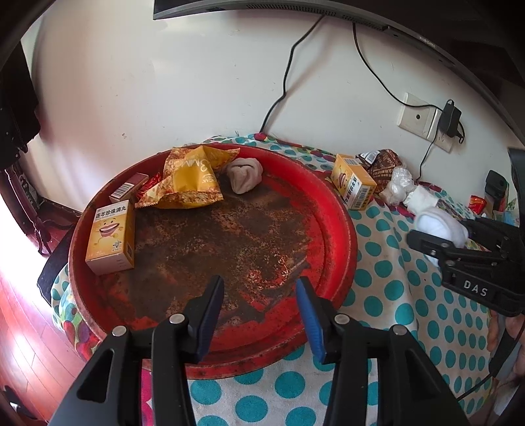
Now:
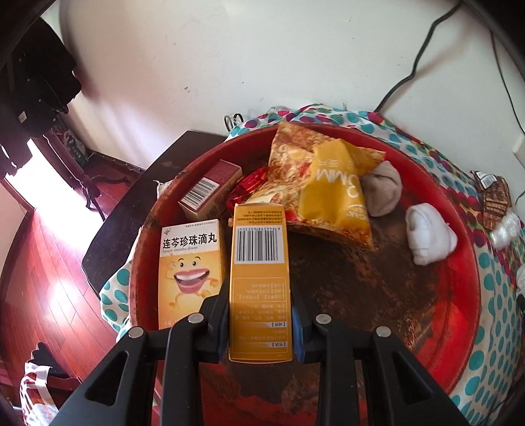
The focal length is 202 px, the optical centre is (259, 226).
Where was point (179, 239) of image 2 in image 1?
[105, 212]
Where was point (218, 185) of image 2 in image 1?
[133, 185]
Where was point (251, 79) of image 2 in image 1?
[169, 123]
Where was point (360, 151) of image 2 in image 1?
[217, 150]
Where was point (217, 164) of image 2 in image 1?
[134, 175]
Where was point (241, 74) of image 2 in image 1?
[162, 120]
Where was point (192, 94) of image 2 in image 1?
[127, 139]
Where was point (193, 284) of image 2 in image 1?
[109, 231]
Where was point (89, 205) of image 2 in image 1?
[41, 251]
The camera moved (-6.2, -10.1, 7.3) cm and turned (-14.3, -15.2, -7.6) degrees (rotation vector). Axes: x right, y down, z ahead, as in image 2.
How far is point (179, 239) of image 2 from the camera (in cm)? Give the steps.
Match in image 1: (105, 212)
Lens distortion: too large to triangulate
Estimated depth ≈ 14.9 cm
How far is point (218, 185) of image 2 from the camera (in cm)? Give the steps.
Match in image 1: (133, 185)
Lens distortion: too large to triangulate
Estimated depth ≈ 17.4 cm
